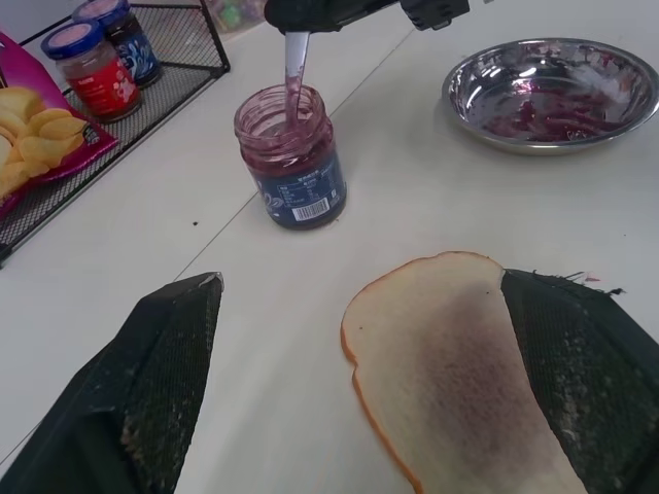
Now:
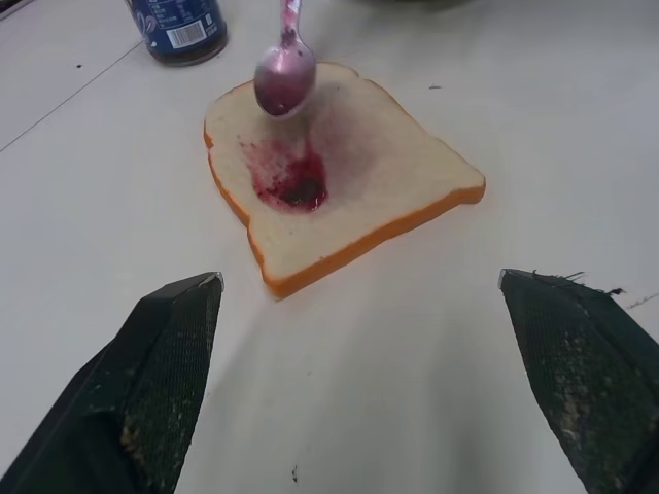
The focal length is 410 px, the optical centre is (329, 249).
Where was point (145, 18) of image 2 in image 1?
[273, 198]
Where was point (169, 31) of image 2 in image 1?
[295, 209]
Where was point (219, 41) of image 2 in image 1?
[340, 207]
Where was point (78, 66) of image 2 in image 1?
[194, 223]
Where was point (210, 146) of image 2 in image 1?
[352, 360]
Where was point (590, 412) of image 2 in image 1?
on the gripper
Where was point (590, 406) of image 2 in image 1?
on the gripper
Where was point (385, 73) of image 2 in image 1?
[528, 262]
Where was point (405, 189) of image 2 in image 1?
hidden
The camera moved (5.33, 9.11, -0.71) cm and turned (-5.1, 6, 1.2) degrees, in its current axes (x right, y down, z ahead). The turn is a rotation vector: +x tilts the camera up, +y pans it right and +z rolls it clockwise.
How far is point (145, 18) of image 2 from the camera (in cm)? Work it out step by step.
In image 1: (273, 198)
Lens distortion: small
Without the rotation = (273, 198) rotated by (5.1, -6, -1.2) degrees = (226, 161)
Disparity in y = 161 - 18 = 143 px
Pixels from centre = 161 - 249 = -88 px
Depth = (focal length * move down - pixels from centre * move ahead) / disparity = (410 * 9.11 - (-88) * (-0.71)) / 143 = (3735.1 - 62.48) / 143 = 3672.62 / 143 = 25.7 cm
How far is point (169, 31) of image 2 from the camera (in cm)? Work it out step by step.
In image 1: (295, 209)
Lens distortion: small
Without the rotation = (295, 209) rotated by (5.1, -6, -1.2) degrees = (249, 172)
Disparity in y = 172 - 31 = 141 px
Pixels from centre = 172 - 249 = -77 px
Depth = (focal length * move down - pixels from centre * move ahead) / disparity = (410 * 9.11 - (-77) * (-0.71)) / 141 = (3735.1 - 54.67) / 141 = 3680.43 / 141 = 26.1 cm
